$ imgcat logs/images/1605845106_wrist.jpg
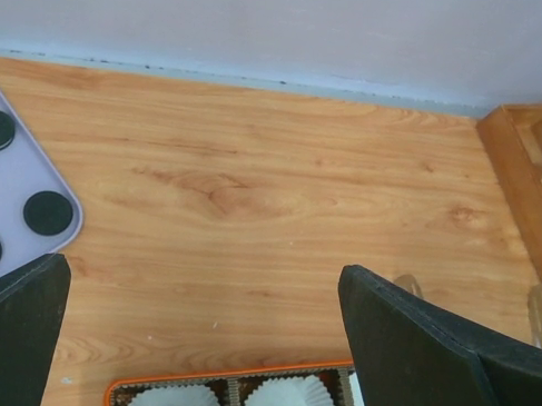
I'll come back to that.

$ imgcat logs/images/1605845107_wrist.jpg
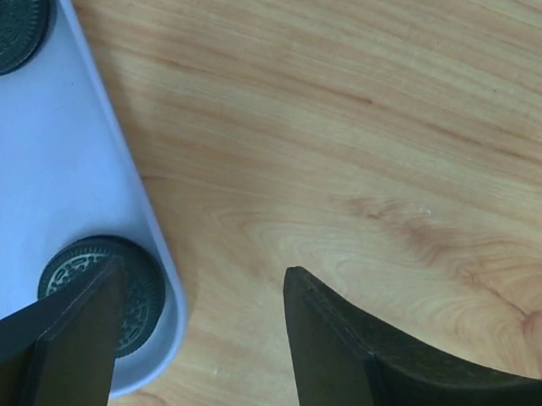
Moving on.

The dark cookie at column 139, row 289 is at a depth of 17cm.
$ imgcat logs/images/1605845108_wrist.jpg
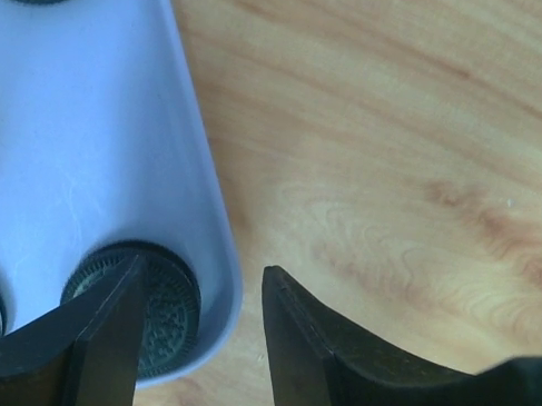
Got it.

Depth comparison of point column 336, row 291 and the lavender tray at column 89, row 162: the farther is point column 336, row 291.
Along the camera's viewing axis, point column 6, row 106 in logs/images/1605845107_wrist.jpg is 16cm out.
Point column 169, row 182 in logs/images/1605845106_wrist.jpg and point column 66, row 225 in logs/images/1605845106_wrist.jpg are 12cm apart.
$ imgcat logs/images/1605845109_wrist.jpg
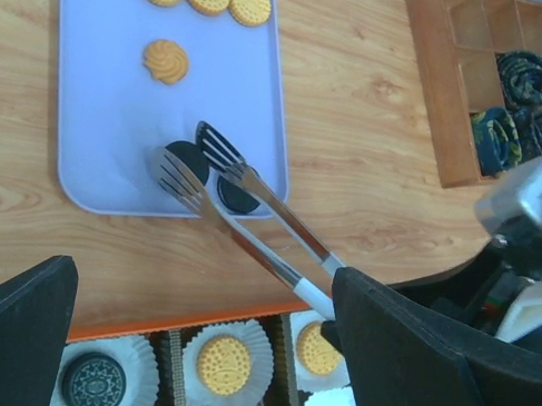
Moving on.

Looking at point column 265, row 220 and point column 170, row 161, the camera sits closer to point column 170, row 161.
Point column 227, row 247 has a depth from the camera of 44cm.
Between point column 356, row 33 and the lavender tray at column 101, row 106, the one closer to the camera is the lavender tray at column 101, row 106.
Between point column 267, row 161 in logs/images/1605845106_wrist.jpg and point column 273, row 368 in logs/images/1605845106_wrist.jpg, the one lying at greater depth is point column 267, row 161 in logs/images/1605845106_wrist.jpg.
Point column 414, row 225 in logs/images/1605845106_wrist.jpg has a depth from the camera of 60cm.
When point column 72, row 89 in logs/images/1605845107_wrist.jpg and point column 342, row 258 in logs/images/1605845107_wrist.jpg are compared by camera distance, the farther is point column 342, row 258 in logs/images/1605845107_wrist.jpg.
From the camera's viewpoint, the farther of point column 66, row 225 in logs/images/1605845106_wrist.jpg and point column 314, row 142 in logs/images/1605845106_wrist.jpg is point column 314, row 142 in logs/images/1605845106_wrist.jpg.
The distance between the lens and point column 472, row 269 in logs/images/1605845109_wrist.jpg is 28cm.
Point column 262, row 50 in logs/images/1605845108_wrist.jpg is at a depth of 15cm.
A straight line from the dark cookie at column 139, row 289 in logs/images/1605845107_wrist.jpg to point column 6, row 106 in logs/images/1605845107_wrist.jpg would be 8cm long.
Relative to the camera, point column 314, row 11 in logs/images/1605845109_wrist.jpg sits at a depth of 56cm.
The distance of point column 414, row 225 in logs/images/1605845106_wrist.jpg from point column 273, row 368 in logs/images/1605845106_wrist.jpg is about 27cm.
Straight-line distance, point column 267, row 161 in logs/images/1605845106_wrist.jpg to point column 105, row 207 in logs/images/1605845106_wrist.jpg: 19cm.
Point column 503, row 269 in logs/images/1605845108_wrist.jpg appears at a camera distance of 19cm.
